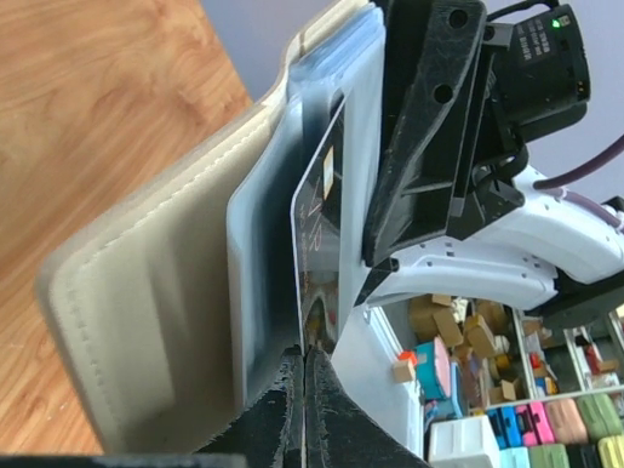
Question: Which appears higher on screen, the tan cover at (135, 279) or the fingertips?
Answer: In the 2D image, the tan cover at (135, 279) appears higher than the fingertips.

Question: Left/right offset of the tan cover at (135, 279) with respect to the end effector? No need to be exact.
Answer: From here, 3 centimetres to the left.

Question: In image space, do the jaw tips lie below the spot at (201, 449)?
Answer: No.

